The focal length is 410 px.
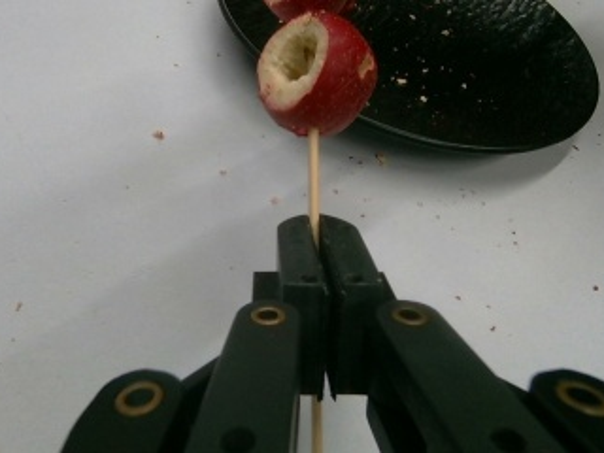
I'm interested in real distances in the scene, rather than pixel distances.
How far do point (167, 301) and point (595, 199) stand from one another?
0.203 m

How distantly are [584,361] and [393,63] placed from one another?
0.515 ft

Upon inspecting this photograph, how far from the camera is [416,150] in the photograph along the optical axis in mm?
197

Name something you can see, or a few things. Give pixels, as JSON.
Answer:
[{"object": "thin wooden skewer", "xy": [314, 180]}]

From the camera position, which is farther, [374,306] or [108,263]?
[108,263]

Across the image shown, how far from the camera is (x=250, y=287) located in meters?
0.139

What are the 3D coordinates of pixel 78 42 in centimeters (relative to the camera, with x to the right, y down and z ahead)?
(-10.7, -8.8, 18.7)

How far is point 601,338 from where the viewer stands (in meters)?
0.161

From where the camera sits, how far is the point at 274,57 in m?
0.093

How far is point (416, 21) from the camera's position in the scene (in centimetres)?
24.7

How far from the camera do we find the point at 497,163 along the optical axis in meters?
0.205

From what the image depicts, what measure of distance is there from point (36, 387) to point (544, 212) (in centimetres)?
20.9

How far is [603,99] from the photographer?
261 mm

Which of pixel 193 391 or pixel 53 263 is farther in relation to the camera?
pixel 53 263

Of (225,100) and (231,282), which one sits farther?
(225,100)

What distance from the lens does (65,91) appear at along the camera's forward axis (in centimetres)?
16.8

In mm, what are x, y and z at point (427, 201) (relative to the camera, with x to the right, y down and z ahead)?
(53, -11, 181)

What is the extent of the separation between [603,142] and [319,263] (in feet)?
0.738
